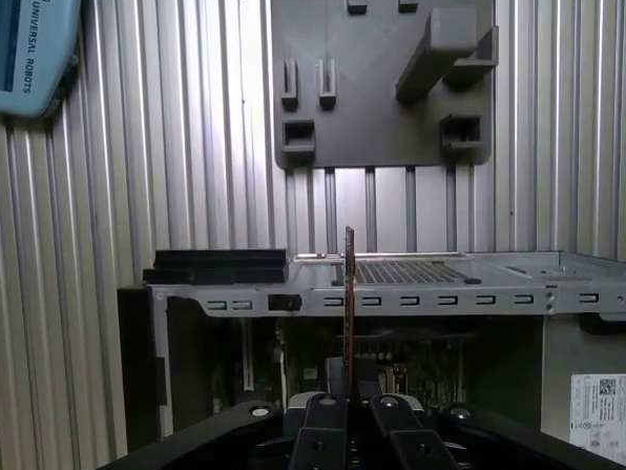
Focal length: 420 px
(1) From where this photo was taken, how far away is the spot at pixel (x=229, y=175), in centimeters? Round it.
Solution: 41
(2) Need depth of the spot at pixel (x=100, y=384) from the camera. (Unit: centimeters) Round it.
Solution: 43
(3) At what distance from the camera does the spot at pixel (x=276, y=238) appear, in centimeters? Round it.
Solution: 41
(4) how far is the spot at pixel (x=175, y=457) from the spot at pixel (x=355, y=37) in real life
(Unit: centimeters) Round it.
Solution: 39
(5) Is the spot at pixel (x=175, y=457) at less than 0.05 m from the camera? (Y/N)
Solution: N
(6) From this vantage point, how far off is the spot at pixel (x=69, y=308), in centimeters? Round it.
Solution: 42
